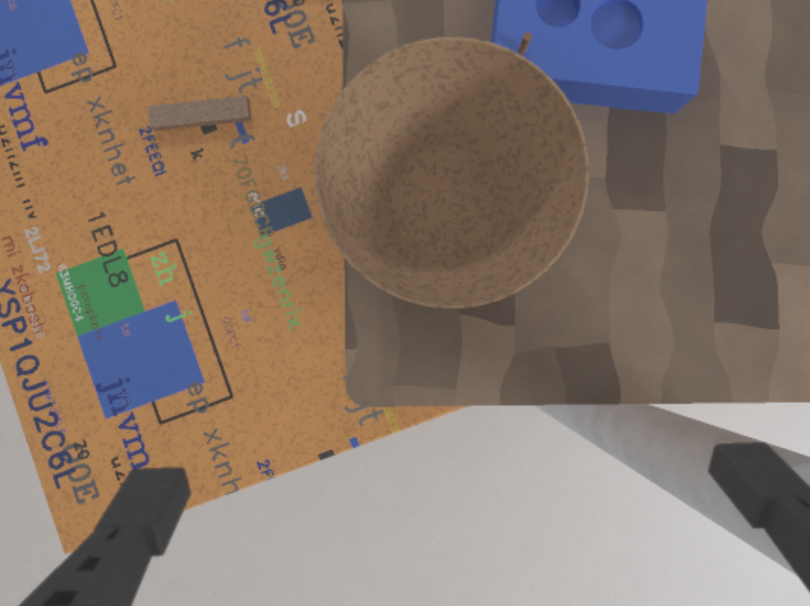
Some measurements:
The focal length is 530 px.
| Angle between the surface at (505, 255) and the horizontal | 56° |
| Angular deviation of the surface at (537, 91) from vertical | 18° |
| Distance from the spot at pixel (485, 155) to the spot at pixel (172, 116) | 24 cm |
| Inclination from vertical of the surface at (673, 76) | 90° |
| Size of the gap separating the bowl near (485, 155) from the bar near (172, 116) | 10 cm |
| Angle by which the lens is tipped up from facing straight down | 3° |
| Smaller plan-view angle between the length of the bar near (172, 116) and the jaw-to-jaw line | 4° |
